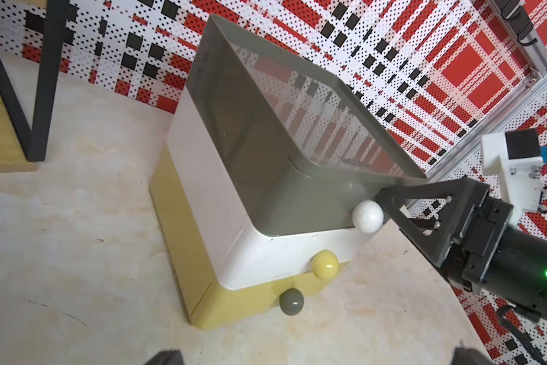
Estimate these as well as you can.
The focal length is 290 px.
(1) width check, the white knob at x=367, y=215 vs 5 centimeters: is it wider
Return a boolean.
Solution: False
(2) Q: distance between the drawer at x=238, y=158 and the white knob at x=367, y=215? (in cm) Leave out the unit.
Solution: 11.9
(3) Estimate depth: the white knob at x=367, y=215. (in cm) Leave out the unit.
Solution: 25.9
